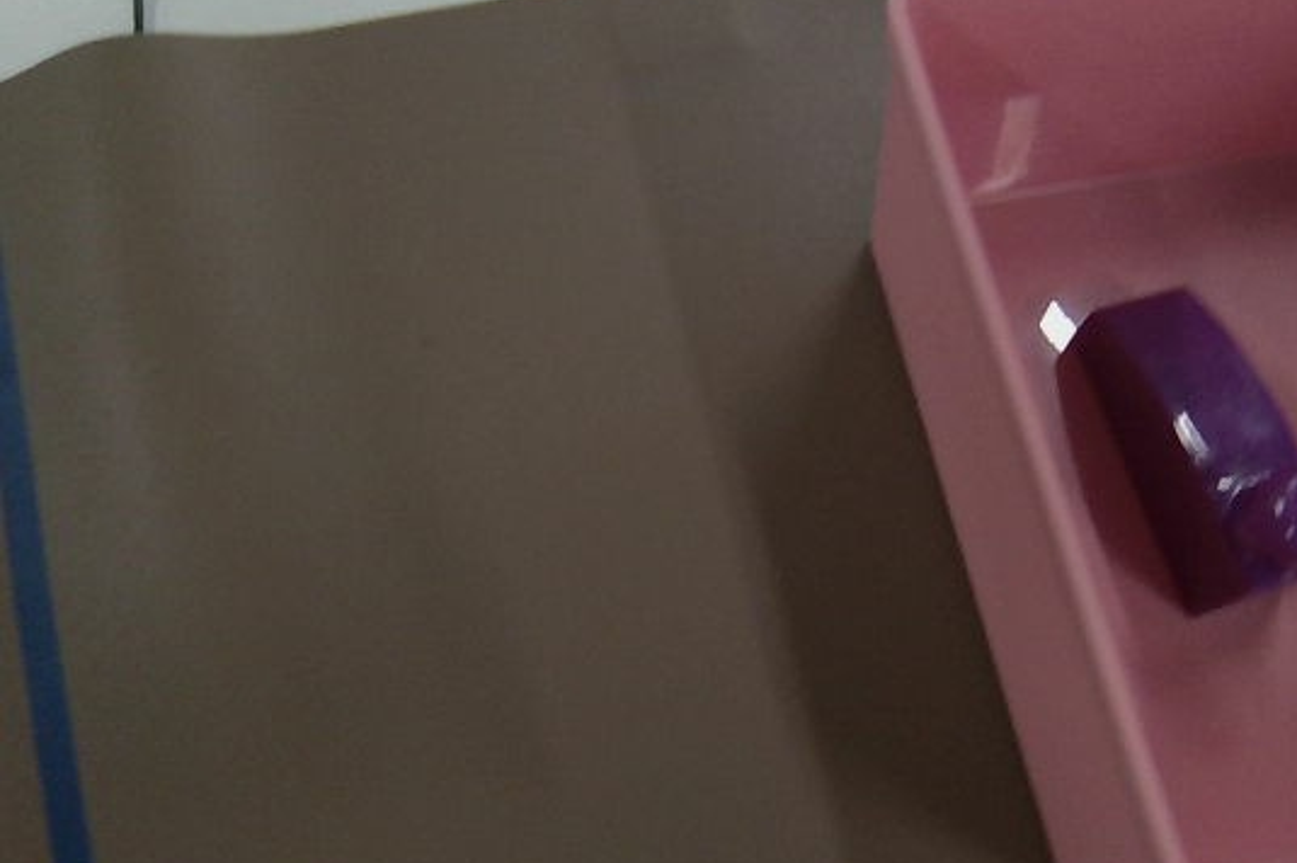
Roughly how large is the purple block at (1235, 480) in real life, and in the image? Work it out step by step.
True span ≈ 8.7 cm
Opposite edges: (1148, 299), (1283, 579)
Apparent span = √((1283 − 1148)² + (579 − 299)²) = 311 px
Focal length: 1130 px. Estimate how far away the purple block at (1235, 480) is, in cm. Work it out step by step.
Distance from the camera = focal length × true span / apparent span = 1130 × 8.7 / 311 = 31.6 cm
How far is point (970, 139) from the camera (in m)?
0.32
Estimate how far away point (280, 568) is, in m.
0.32
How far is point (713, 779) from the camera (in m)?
0.31
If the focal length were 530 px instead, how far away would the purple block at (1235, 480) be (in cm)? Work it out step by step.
Distance from the camera = focal length × true span / apparent span = 530 × 8.7 / 311 = 14.8 cm
